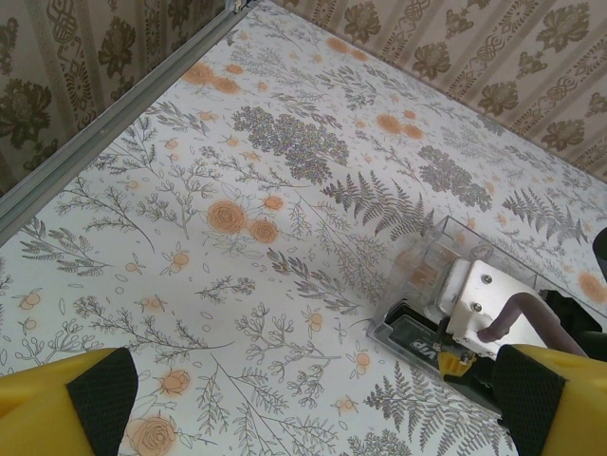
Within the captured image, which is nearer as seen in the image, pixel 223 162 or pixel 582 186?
pixel 223 162

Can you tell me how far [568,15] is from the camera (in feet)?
1.793

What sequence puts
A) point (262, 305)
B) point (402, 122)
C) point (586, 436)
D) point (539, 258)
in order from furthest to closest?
point (402, 122)
point (539, 258)
point (262, 305)
point (586, 436)

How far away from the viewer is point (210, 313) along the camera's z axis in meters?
0.324

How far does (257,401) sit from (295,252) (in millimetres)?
147

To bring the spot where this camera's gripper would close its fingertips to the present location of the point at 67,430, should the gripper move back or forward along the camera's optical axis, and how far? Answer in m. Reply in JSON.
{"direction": "back", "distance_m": 0.024}

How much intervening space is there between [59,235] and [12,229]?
0.035m

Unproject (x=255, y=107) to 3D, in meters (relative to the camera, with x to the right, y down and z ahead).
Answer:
(-0.066, -0.156, 0.478)

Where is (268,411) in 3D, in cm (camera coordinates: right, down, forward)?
(-3.1, 14.9, 29.9)

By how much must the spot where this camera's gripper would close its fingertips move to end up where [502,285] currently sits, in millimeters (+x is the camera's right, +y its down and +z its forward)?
(119, 1, 133)

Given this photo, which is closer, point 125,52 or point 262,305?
point 262,305

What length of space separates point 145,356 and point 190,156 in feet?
0.702

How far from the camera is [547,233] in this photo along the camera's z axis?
541 mm

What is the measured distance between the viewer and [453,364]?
28.6 centimetres

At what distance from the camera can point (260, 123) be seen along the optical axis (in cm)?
46.6

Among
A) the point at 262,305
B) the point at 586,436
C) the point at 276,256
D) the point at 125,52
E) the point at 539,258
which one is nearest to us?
the point at 586,436

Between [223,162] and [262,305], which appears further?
[223,162]

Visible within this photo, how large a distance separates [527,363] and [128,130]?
1.380 ft

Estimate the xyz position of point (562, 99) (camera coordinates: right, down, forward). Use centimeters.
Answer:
(44.2, -22.3, 63.1)

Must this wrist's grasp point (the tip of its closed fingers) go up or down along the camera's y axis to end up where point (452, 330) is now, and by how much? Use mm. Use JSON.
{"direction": "down", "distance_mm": 25}

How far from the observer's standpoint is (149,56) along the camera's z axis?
0.497 meters

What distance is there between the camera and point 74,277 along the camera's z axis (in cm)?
30.4

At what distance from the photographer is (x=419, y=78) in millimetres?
683

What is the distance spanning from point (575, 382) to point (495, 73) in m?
0.698

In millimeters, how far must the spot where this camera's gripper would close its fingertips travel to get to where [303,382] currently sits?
247

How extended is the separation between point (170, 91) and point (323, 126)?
199 mm

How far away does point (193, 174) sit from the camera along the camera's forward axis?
39.5cm
